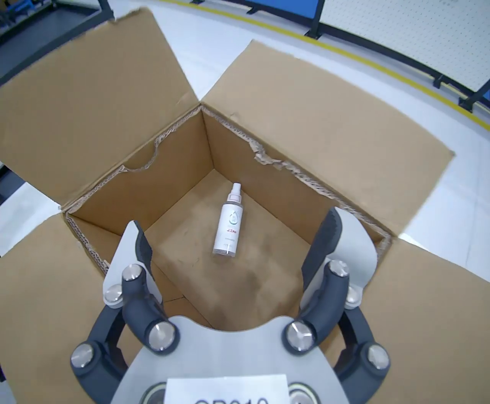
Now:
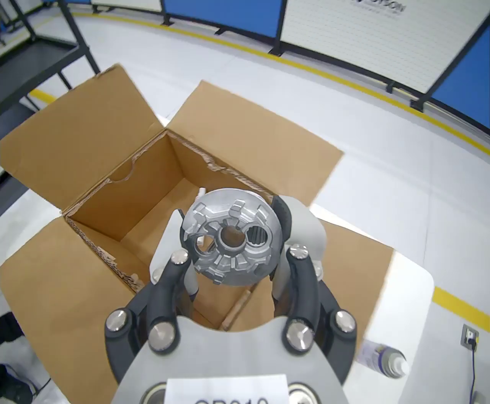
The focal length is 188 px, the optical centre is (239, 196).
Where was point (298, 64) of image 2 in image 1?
[336, 49]
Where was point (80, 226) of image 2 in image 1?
[84, 227]
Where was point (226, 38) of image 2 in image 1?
[259, 18]
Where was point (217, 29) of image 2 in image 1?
[249, 8]
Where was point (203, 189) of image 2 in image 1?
[237, 185]
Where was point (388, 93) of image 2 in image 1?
[434, 88]
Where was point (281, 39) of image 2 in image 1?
[320, 20]
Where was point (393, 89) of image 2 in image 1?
[441, 84]
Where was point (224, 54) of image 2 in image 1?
[256, 35]
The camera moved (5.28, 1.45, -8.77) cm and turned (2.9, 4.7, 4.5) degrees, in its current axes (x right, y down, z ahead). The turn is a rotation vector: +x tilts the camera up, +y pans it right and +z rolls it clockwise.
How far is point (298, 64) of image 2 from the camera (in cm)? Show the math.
In image 1: (336, 49)
Lens distortion: too large to triangulate
Depth by eye ≈ 184.5 cm
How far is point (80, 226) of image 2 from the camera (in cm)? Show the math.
In image 1: (84, 227)
Lens distortion: small
Without the rotation = (84, 227) rotated by (-2.9, -4.7, -4.5) degrees = (58, 253)
Disparity in y = 253 - 226 = 27 px
Pixels from centre = 253 - 196 = 57 px
Depth = (focal length · move down - pixels from centre · move ahead) / disparity = (188 · 1.45 - 57 · (-8.77)) / 27 = (272.6 - (-499.89)) / 27 = 772.49 / 27 = 28.6 cm
